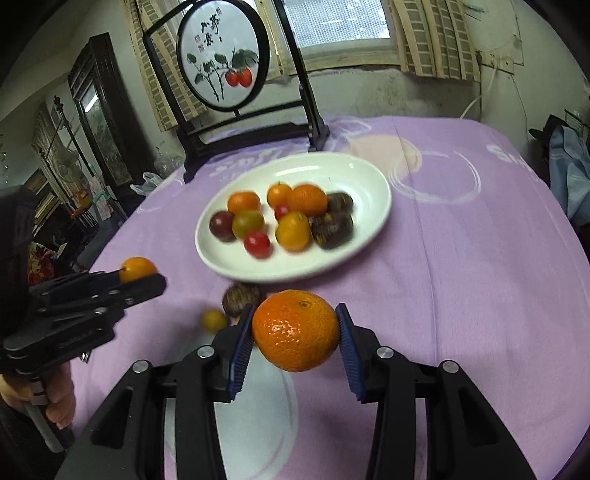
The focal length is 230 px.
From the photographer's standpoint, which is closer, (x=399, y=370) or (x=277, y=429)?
(x=399, y=370)

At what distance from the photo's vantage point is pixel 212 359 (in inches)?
2.77

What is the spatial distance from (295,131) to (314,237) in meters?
0.312

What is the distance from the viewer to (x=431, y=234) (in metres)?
0.216

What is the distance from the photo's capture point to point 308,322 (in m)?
0.094

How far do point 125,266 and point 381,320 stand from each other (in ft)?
0.701

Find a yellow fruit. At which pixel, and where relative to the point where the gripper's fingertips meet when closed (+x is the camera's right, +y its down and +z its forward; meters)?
[214, 319], offset (-0.079, 0.028, 0.071)

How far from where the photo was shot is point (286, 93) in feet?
2.903

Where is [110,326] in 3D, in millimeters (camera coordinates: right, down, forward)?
(-109, 44, 95)

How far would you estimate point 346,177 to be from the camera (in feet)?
1.037

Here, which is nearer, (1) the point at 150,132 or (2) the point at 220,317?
(2) the point at 220,317

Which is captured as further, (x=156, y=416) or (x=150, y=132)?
(x=150, y=132)

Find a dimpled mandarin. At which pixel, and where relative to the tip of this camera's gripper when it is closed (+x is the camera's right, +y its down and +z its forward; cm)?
(295, 329), offset (-0.1, -0.4, -3.7)

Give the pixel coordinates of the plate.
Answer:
[377, 207]

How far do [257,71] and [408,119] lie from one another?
344 mm

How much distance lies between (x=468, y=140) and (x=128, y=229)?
2.497 feet

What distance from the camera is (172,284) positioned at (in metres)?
0.273

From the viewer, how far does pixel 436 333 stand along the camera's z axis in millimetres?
152

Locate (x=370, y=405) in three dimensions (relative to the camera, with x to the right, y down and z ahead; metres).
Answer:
(0.055, 0.113, 0.134)

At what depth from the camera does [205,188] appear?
1.421 ft
